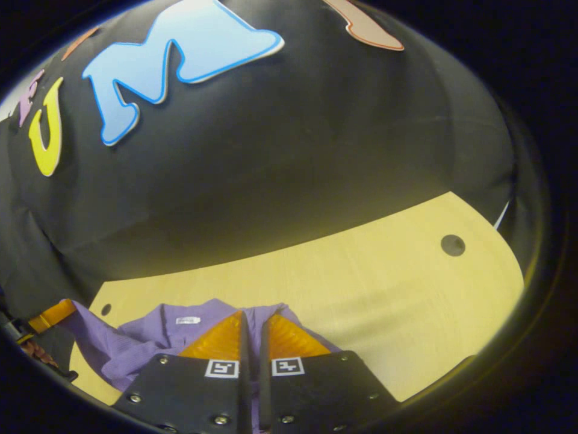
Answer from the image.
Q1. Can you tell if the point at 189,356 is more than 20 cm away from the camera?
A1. nope

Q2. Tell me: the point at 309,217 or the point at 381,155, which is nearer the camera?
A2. point at 381,155

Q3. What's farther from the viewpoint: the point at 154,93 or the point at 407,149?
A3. point at 407,149

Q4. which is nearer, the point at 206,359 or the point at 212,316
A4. point at 206,359

